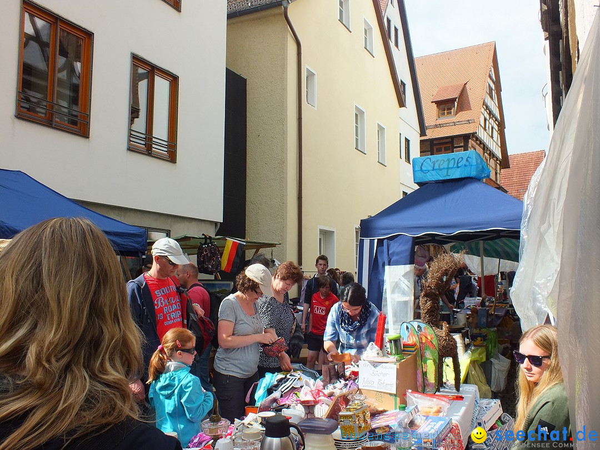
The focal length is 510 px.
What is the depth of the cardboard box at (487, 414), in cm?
364.4
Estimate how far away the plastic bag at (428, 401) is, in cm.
334.0
